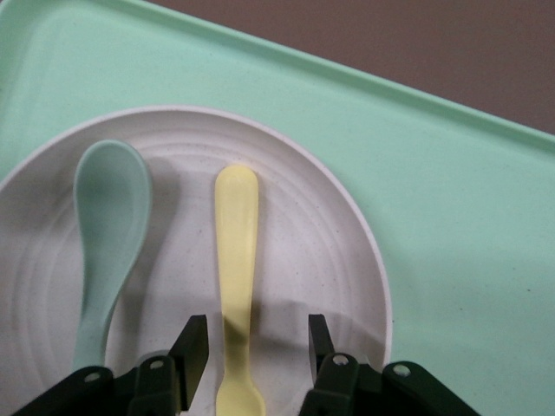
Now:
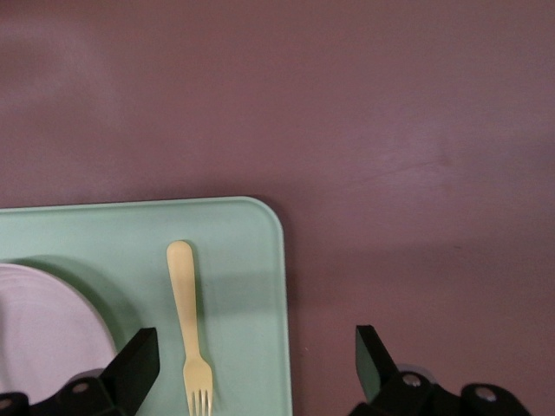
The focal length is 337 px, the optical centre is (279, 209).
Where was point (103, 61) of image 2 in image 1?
out of view
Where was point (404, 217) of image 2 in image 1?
out of view
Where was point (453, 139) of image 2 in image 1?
out of view
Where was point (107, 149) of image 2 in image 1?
[454, 27]
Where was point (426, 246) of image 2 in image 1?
out of view
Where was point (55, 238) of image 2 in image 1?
[316, 125]
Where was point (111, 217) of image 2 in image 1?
[423, 129]
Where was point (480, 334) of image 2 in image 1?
out of view
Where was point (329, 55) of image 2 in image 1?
out of view
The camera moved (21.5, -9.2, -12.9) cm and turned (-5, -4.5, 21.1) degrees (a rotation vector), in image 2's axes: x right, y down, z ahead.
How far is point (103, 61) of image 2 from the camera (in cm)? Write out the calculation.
Match in image 1: out of view, so can't triangulate
Estimated depth ≈ 28.8 cm
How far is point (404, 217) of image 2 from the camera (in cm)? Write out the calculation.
Match in image 1: out of view, so can't triangulate
Estimated depth ≈ 28.2 cm
